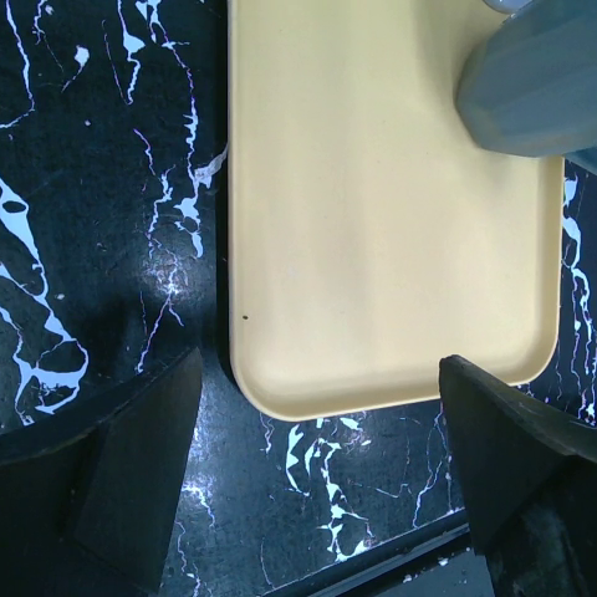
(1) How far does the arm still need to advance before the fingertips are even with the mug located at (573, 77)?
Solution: roughly 13 centimetres
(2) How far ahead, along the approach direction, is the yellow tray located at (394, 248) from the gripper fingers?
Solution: roughly 11 centimetres
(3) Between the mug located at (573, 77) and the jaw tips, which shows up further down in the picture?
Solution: the jaw tips
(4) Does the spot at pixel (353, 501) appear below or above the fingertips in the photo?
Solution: below
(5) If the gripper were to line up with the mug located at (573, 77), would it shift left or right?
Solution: right
